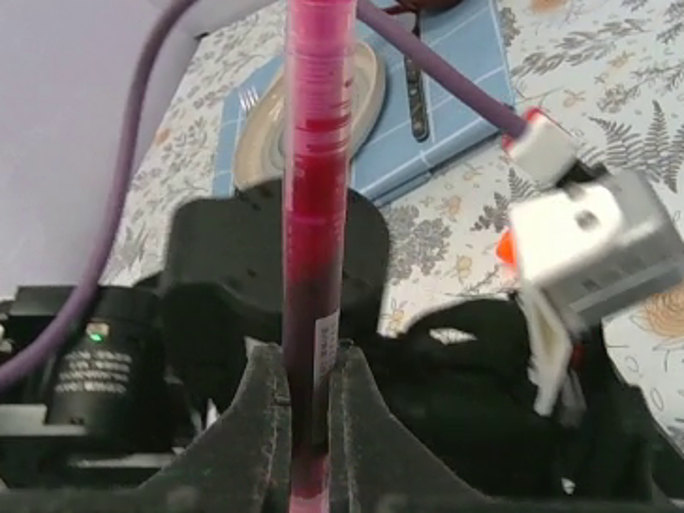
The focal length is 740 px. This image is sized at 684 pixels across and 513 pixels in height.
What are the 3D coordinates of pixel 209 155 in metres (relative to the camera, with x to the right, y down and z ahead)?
(-0.157, -0.120, 0.872)

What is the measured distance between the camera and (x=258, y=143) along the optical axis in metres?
0.772

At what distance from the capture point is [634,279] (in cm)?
22.2

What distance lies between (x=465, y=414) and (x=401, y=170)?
1.129 feet

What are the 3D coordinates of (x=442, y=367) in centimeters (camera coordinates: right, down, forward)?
(3.7, 4.1, 27.3)

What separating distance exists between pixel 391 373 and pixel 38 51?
84.8cm

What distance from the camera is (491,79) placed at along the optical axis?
596mm

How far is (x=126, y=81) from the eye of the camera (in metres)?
1.035

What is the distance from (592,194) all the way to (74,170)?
2.822 ft

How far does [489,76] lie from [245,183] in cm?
26.6

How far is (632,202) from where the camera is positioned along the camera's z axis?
0.720ft

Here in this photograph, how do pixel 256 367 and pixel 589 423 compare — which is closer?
pixel 256 367

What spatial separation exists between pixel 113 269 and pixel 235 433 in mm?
830

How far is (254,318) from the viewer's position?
205 mm

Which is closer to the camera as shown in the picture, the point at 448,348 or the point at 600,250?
the point at 600,250

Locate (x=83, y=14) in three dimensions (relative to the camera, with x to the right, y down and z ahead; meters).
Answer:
(-0.351, -0.329, 0.995)

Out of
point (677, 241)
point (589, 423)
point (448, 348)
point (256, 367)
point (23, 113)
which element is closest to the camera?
point (256, 367)

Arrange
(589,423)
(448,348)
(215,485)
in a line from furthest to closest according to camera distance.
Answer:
(448,348)
(589,423)
(215,485)

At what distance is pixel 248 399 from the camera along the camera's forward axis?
11.2cm

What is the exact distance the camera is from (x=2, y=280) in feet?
2.915

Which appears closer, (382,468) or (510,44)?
(382,468)

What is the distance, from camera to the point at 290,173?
109mm

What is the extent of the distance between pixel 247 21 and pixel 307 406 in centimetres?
95.6
